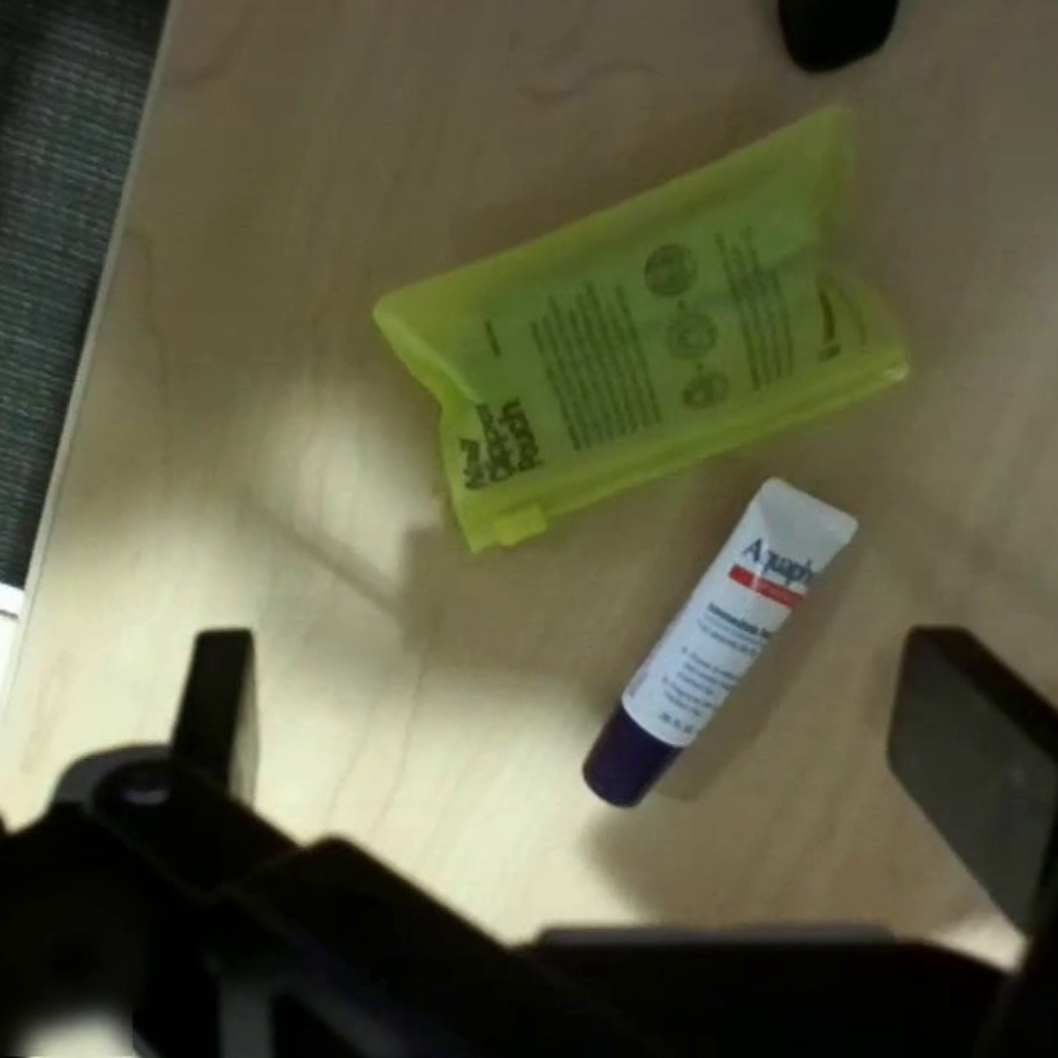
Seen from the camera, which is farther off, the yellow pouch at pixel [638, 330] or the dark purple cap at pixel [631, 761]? The dark purple cap
